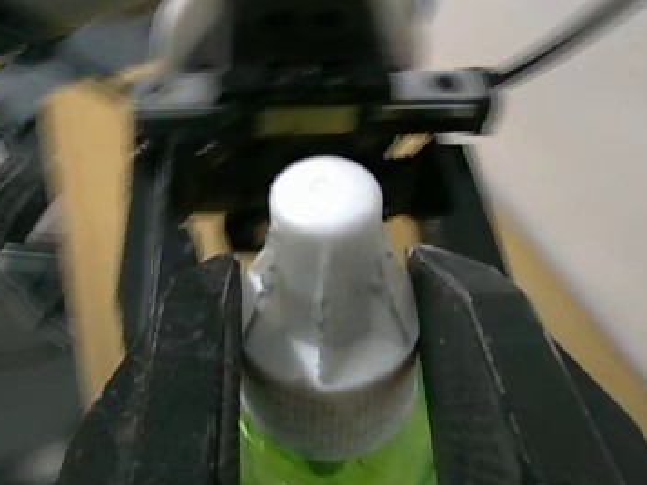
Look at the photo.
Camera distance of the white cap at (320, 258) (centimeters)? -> 8.3 cm
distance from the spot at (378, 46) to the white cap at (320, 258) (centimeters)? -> 8.7 cm
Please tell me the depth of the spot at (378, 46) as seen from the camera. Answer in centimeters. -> 15.7 cm
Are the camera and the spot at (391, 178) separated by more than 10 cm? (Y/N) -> Y
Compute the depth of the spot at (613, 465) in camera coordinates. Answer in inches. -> 2.6 in
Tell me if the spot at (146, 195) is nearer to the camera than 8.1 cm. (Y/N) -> N
